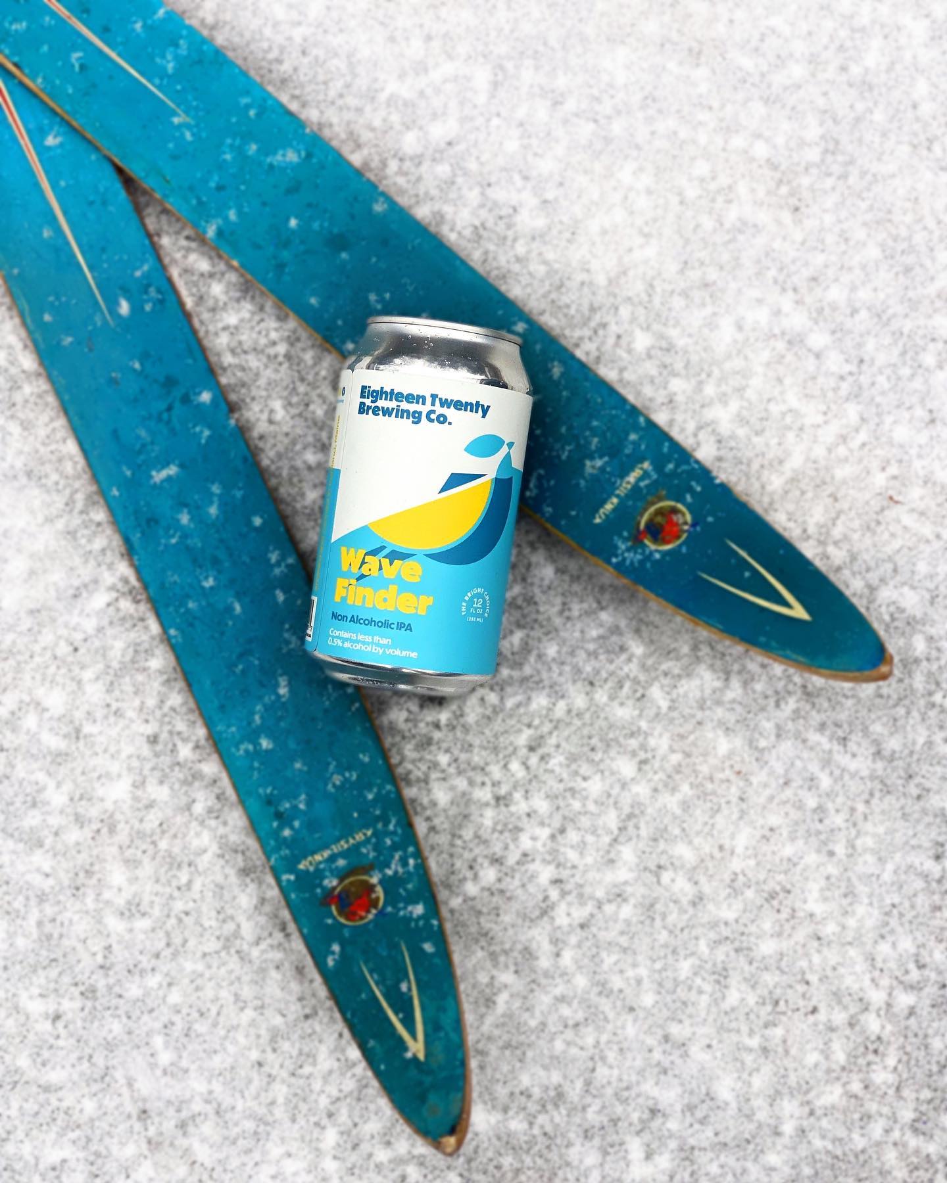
The camera depth at the can lid is 47.1 cm.
The range from the camera to the can of non-alcoholic beer near (419, 508) is 47.1 cm.
A string stretched from the can lid near (446, 325) to the can of non-alcoholic beer near (419, 508) would measure 6.1 cm.
